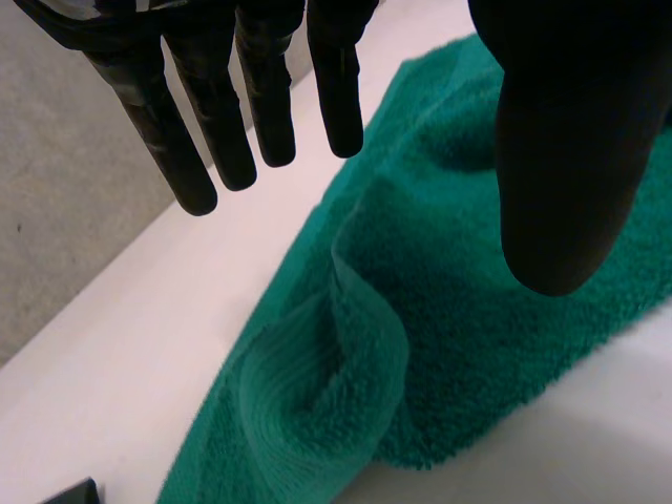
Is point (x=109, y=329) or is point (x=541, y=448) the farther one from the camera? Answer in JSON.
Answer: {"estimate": "point (x=109, y=329)"}
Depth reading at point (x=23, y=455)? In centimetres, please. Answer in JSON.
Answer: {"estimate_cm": 28}
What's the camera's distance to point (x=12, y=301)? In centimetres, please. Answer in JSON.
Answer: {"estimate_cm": 49}
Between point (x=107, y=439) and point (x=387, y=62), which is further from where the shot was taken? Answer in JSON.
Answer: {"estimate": "point (x=387, y=62)"}
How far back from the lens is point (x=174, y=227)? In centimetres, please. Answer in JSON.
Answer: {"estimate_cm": 47}
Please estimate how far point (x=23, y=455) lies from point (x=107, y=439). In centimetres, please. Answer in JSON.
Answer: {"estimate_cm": 10}
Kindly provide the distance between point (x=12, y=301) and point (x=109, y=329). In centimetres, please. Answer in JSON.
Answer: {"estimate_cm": 23}
